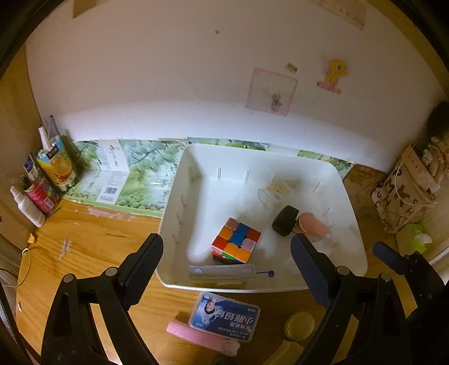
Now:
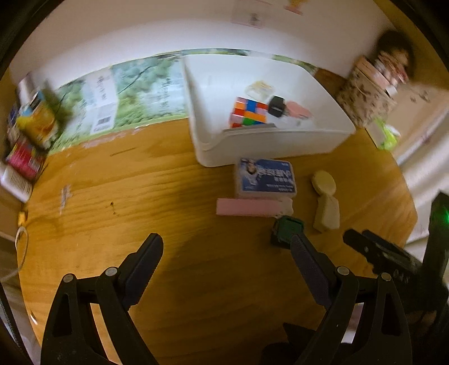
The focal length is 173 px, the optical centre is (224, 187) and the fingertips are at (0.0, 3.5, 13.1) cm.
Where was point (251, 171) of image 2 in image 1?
[208, 311]
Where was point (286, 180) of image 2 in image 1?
[244, 327]
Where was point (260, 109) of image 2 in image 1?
[249, 242]
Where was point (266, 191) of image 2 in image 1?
[215, 332]
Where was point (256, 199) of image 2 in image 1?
[204, 333]
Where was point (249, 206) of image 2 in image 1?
[195, 337]
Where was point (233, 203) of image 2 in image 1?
[182, 329]
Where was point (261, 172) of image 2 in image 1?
[218, 314]
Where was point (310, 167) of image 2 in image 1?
[295, 305]
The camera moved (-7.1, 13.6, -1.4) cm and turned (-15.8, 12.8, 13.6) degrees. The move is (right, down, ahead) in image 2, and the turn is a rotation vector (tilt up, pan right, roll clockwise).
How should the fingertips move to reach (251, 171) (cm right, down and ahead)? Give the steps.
Same point in image 1: (208, 311)
Lens distortion: too large to triangulate
Depth by eye ≈ 23.3 cm
Right of the camera = (x - centre x) * depth / focal length = (251 - 224) * 23.3 / 173 = 3.6 cm
Down from the camera = (y - centre y) * depth / focal length = (171 - 187) * 23.3 / 173 = -2.2 cm
From the fingertips = (right, down, depth) - fingertips = (3.6, -2.2, 23.3) - (0.0, 3.5, 13.1) = (3.6, -5.7, 10.2) cm
Between the fingers? no
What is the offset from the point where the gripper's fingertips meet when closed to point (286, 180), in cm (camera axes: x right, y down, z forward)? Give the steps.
Same point in image 1: (244, 327)
Lens distortion: too large to triangulate
Depth by eye ≈ 23.7 cm
Right of the camera ≈ 8.9 cm
Down from the camera ≈ -1.1 cm
From the fingertips = (right, down, depth) - fingertips = (8.9, -1.1, 23.7) - (0.0, 3.5, 13.1) = (8.9, -4.6, 10.6) cm
Between the fingers? no
